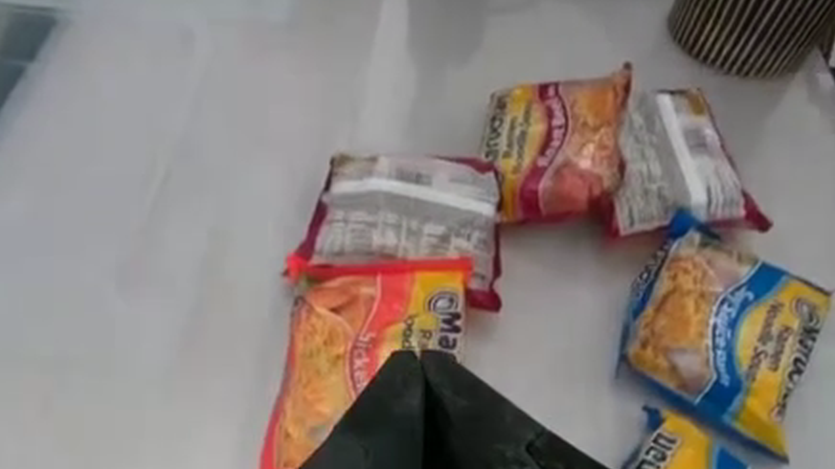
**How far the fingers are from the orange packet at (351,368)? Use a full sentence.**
The separation between the fingertips and the orange packet at (351,368) measures 25.5 cm.

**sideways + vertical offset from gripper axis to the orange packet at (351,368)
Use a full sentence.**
The in-plane displacement from the gripper axis to the orange packet at (351,368) amounts to 1.9 cm left and 12.2 cm down.

